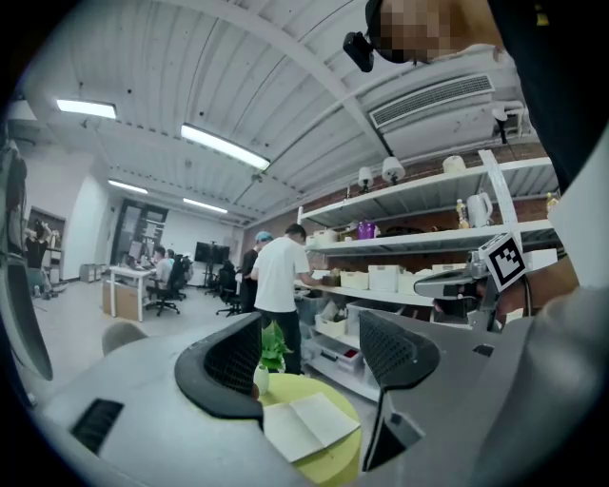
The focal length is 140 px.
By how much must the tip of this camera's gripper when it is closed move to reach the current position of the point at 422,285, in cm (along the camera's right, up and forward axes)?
(19.2, -2.4, 10.2)

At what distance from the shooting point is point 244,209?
14.047ft

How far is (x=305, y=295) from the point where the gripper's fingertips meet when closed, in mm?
1409

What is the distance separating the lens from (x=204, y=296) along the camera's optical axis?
351.3 centimetres

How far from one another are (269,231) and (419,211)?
3.537m

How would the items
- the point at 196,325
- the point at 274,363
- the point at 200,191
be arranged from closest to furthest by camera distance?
the point at 274,363, the point at 196,325, the point at 200,191

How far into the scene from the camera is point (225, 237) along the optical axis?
16.463 feet

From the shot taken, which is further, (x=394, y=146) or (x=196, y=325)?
(x=196, y=325)

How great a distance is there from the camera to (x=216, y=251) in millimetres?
4685

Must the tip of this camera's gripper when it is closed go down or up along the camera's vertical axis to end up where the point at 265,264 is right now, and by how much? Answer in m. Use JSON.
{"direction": "down", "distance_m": 0.148}

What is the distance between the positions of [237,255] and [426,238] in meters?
5.764

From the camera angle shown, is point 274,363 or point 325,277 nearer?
point 274,363

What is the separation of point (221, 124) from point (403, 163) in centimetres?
245.1

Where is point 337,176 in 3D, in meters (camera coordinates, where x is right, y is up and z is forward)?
(0.522, 1.249, 2.555)

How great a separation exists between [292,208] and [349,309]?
8.674 ft

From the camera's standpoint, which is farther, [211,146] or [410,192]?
[211,146]

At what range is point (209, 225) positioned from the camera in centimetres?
463.5

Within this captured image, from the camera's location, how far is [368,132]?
1317 millimetres

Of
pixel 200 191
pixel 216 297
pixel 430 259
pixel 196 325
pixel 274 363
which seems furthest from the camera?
pixel 216 297

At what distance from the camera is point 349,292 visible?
1173 mm

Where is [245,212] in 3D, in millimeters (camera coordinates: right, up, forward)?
(-2061, 949, 4305)

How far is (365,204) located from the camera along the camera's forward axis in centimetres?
135.6

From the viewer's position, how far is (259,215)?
4640 millimetres

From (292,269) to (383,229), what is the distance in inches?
48.31

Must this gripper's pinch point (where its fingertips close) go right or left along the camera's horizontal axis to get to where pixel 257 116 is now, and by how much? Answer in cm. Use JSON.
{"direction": "left", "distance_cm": 66.3}

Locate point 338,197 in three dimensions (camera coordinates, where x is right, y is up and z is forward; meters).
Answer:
(0.501, 0.790, 2.433)

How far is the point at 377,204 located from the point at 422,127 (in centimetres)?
97.4
